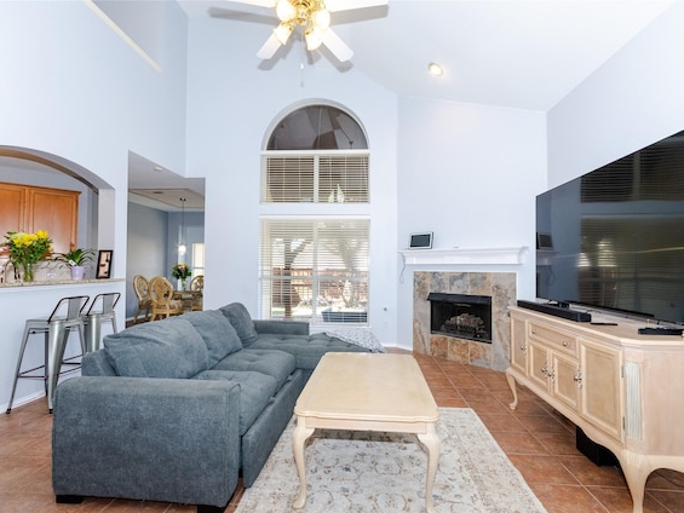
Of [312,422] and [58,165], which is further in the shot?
[58,165]

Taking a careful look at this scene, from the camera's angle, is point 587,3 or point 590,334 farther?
point 587,3

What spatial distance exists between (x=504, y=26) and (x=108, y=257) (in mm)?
4665

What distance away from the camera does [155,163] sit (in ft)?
15.9

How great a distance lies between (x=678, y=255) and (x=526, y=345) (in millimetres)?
1246

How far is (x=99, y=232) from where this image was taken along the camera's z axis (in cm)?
416

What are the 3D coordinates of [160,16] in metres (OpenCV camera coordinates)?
(-2.49, -3.28, 4.90)

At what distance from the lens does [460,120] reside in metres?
4.79

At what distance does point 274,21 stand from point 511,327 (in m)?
5.33

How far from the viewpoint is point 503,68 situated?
12.5 ft

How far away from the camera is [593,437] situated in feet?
6.65

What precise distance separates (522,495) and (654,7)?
3.19 m

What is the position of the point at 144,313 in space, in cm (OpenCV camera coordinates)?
(-446, 130, 808)

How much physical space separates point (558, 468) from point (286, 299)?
160 inches

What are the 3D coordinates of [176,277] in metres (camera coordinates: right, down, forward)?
(-3.97, 0.51, 8.57)

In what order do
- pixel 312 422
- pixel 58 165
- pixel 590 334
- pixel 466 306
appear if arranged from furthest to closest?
pixel 466 306, pixel 58 165, pixel 590 334, pixel 312 422

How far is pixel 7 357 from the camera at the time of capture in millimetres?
2894

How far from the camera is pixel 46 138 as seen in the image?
3.19 metres

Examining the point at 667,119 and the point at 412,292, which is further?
the point at 412,292

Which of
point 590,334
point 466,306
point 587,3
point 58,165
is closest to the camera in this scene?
point 590,334

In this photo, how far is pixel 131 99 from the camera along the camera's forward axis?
4.27m

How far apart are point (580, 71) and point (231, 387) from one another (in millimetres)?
3892

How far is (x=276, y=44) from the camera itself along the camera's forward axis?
3.45 m
